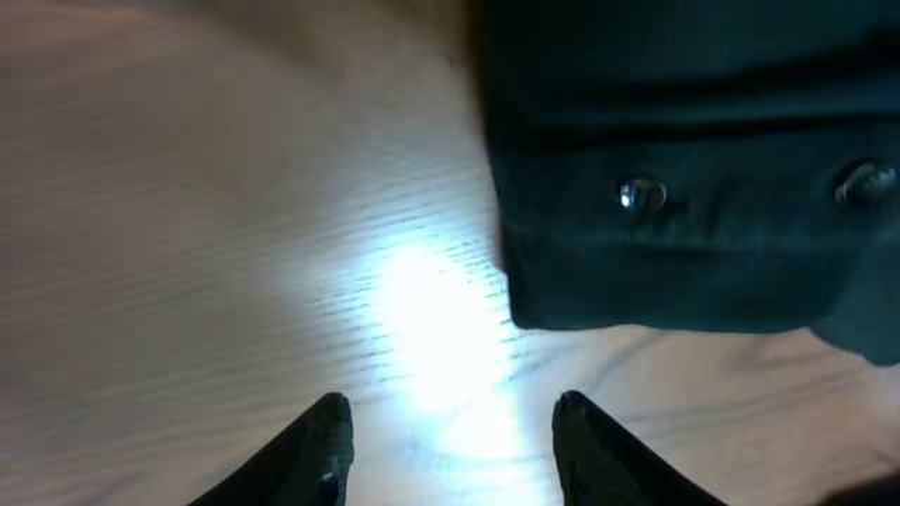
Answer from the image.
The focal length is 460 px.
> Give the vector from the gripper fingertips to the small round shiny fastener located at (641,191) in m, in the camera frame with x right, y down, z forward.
[0.070, -0.056, 0.071]
